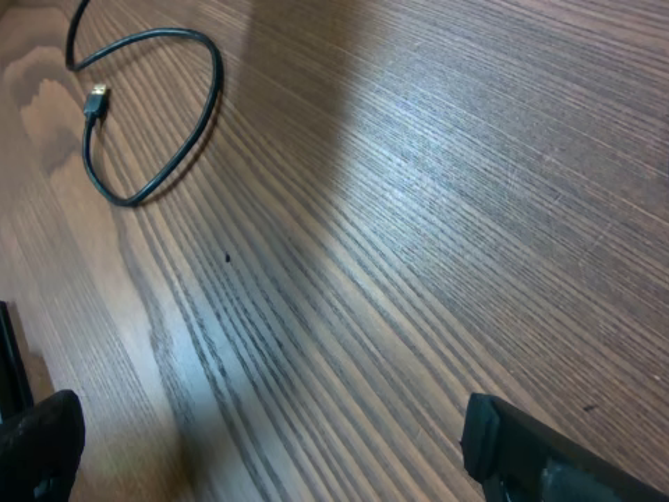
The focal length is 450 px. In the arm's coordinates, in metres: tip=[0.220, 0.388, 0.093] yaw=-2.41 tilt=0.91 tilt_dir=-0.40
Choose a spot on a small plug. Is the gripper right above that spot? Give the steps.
Small plug: pixel (96, 99)
Going straight down, the gripper lands at: (403, 422)
Offset right in the picture ≈ -0.223 m
Offset up in the picture ≈ 0.241 m
Picture right, in the arm's axes = (cos(yaw), sin(yaw)) = (cos(-2.41), sin(-2.41)) = (-0.744, -0.668)
Picture up, in the arm's axes = (-sin(yaw), cos(yaw)) = (0.668, -0.744)
Move = offset right · picture right + offset up · picture up = -0.223 · (-0.744, -0.668) + 0.241 · (0.668, -0.744) = (0.327, -0.030) m
Target = tip + move = (0.220, 0.388) + (0.327, -0.030) = (0.547, 0.358) m
Length of the move = √(0.327² + (-0.030)²) = 0.328 m
Lined up (within 0.02 m)? 0.328 ≥ 0.02, so no
